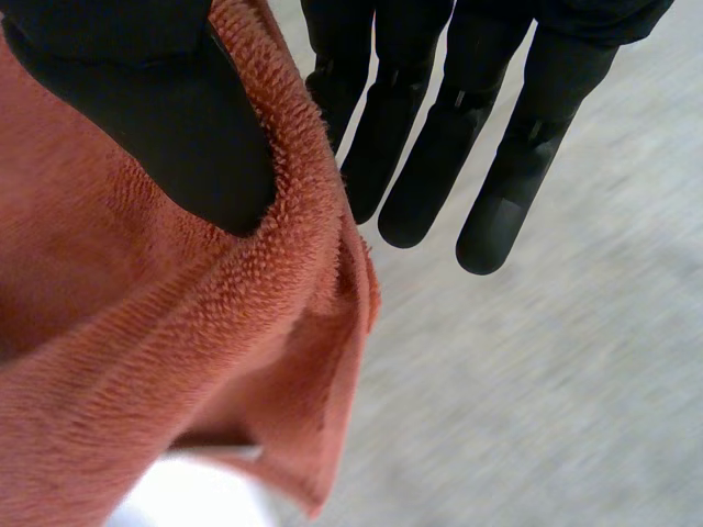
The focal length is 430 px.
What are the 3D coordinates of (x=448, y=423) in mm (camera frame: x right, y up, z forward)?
(115, -186, 491)

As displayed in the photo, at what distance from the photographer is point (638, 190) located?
0.52 m

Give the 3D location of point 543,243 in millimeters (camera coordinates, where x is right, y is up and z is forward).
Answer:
(238, 20, 525)

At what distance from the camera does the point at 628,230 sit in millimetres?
507

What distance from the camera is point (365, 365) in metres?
0.53

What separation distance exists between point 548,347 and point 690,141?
1.004 feet

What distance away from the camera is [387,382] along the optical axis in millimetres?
515

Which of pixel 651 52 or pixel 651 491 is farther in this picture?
pixel 651 52

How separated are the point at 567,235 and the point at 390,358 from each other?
10.25 inches

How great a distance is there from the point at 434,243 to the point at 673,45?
400 mm

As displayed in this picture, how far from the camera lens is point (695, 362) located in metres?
0.46

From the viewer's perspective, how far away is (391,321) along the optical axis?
20.95 inches

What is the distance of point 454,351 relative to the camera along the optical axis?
0.51 metres

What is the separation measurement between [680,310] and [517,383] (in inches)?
7.77

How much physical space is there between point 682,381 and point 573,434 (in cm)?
12.9

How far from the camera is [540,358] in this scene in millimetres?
492

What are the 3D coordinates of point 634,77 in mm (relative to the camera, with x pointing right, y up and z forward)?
(368, 234, 550)

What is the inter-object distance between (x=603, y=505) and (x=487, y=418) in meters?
0.14

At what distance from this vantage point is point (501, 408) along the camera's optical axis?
48.6cm
